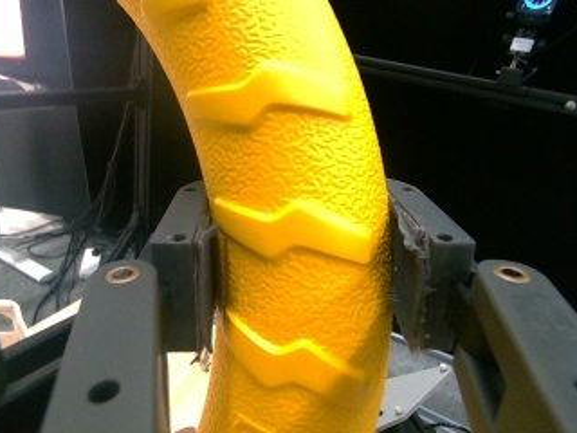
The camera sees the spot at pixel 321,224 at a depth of 81mm.
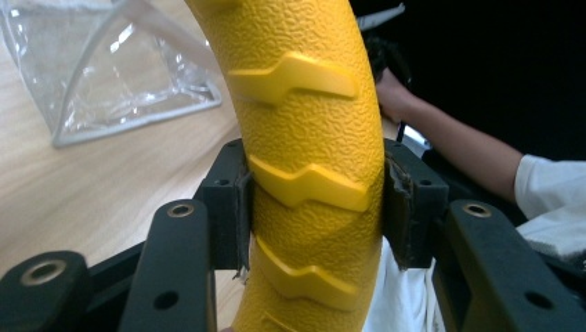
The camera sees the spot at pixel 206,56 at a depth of 298mm.
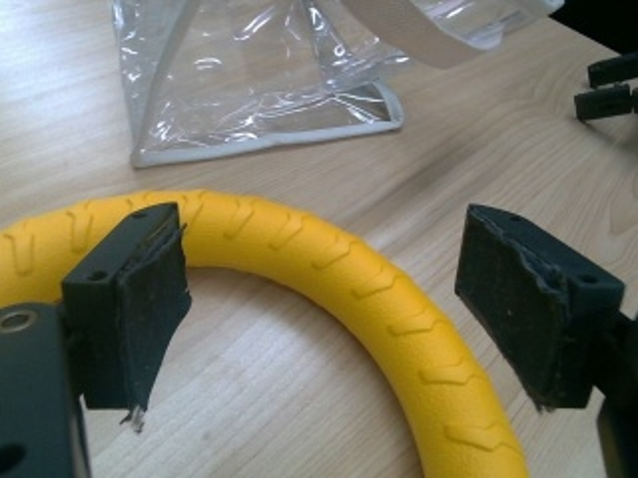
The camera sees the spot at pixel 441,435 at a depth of 175mm.
